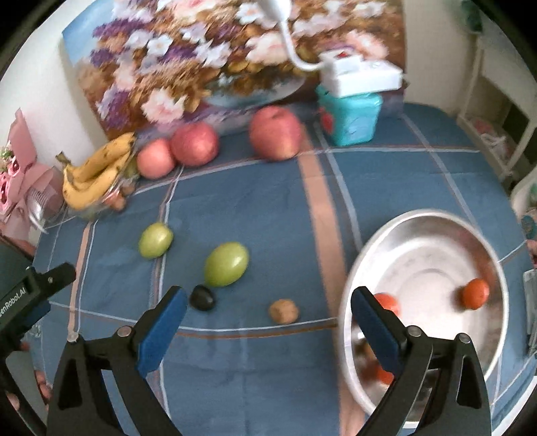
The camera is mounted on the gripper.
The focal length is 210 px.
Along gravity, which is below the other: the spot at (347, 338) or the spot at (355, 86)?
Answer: the spot at (347, 338)
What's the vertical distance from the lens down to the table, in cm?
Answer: roughly 20.8 cm
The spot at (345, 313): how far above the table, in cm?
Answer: roughly 3.0 cm
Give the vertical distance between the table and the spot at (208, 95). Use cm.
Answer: roughly 7.7 cm
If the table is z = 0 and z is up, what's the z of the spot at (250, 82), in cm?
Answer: roughly 8.0 cm
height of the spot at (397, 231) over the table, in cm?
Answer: roughly 2.1 cm
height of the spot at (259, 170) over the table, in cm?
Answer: roughly 0.0 cm
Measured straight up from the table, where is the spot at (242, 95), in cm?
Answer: roughly 6.1 cm
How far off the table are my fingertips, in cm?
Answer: roughly 7.7 cm
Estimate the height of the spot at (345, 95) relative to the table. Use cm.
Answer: roughly 8.0 cm
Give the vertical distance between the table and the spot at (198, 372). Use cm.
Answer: roughly 0.0 cm
